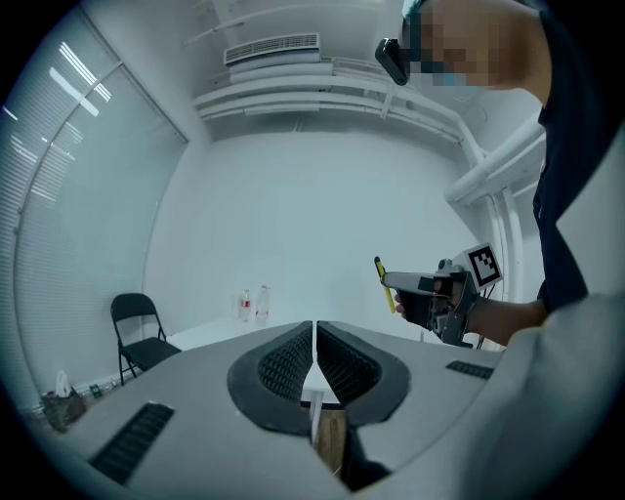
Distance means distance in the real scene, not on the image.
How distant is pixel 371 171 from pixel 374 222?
54.7 centimetres

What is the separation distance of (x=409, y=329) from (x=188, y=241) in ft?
7.095

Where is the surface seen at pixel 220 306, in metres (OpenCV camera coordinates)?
(-0.771, 0.470, 1.058)

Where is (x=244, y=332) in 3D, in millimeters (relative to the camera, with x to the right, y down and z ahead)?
(-441, 534, 824)

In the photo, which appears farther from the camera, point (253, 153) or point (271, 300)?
point (253, 153)

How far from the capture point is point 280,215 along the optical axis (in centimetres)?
121.4

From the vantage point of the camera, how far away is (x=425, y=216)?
1.185 meters

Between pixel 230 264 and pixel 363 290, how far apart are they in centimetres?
109.6

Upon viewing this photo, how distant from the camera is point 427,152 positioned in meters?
1.351

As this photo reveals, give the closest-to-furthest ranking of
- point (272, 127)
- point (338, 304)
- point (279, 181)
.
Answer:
point (338, 304) → point (279, 181) → point (272, 127)

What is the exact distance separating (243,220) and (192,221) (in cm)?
60.8

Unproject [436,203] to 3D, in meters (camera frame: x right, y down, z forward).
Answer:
(1.249, -0.469, 1.212)

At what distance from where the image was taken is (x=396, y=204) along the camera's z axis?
3.975ft

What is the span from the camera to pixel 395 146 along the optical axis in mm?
1362

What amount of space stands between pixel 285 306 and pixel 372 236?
88.3 cm

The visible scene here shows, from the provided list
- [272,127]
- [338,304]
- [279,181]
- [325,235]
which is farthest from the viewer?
[272,127]

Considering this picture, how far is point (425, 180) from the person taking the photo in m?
1.267

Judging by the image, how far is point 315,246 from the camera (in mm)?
1151

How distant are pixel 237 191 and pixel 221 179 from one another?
0.315 meters

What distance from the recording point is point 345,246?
1.146 m

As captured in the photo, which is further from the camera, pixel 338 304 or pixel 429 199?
pixel 429 199

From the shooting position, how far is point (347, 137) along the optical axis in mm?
1395

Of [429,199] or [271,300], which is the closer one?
[271,300]
